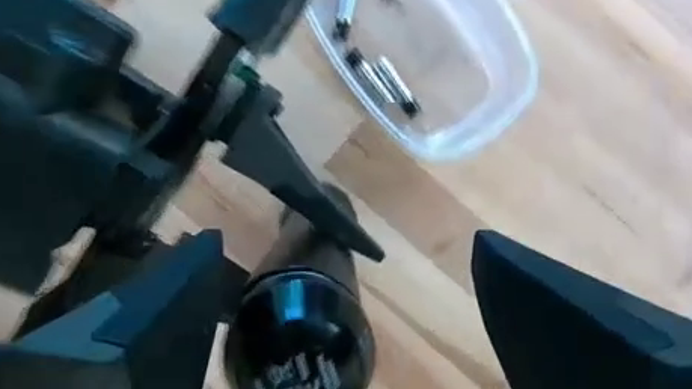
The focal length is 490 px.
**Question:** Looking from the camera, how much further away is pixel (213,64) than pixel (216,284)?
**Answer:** About 7.3 cm.

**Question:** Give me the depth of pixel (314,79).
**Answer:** About 33.0 cm.

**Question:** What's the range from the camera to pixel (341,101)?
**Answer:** About 33.1 cm.

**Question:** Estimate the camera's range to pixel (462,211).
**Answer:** About 33.1 cm.

